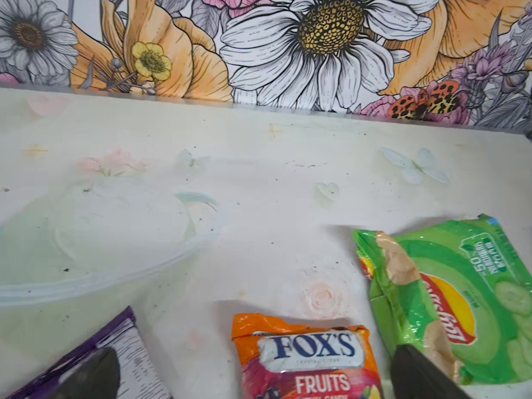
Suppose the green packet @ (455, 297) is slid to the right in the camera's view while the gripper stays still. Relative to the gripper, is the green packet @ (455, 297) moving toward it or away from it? Away from it
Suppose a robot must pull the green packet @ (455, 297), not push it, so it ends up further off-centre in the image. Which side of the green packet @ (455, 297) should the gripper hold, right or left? Right
